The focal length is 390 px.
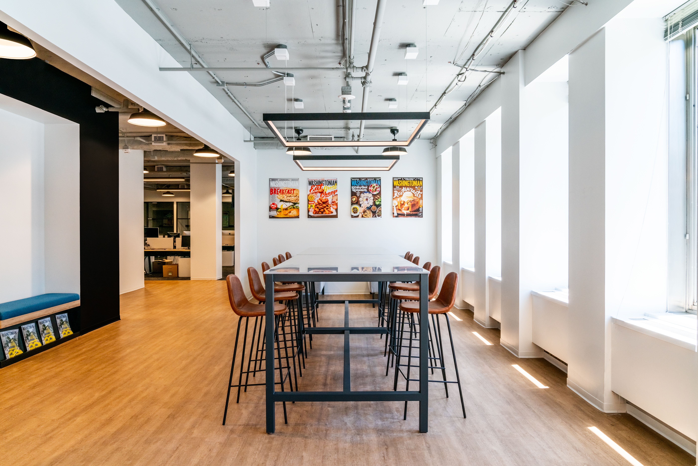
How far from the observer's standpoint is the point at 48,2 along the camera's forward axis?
9.09ft

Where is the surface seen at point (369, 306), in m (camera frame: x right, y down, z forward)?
(0.40, 1.44, 7.63)

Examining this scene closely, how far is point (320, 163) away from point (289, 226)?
1.72 meters

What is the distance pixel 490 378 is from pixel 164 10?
470 centimetres

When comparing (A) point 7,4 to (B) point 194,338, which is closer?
(A) point 7,4

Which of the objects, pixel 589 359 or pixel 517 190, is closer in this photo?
pixel 589 359

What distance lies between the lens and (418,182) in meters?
9.09

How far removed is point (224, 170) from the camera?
1298cm

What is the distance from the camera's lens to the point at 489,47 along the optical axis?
4402mm

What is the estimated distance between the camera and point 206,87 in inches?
231

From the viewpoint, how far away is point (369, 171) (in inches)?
332

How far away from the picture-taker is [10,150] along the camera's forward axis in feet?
16.3

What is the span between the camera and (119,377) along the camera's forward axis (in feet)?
12.4

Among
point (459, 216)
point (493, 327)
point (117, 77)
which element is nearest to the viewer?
point (117, 77)

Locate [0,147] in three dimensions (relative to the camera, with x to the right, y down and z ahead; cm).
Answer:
(-437, -107, 484)

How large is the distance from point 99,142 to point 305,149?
10.1 feet

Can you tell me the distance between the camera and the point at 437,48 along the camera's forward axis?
4.47 meters

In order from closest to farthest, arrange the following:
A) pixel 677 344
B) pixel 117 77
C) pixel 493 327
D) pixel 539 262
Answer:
pixel 677 344
pixel 117 77
pixel 539 262
pixel 493 327

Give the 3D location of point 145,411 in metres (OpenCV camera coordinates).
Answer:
(-1.61, 1.41, 3.05)

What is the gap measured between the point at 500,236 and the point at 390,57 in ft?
9.79

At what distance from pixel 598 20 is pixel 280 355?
3791 mm

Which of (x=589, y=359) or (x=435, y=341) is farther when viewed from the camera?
(x=435, y=341)

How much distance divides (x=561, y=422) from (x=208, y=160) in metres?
9.82
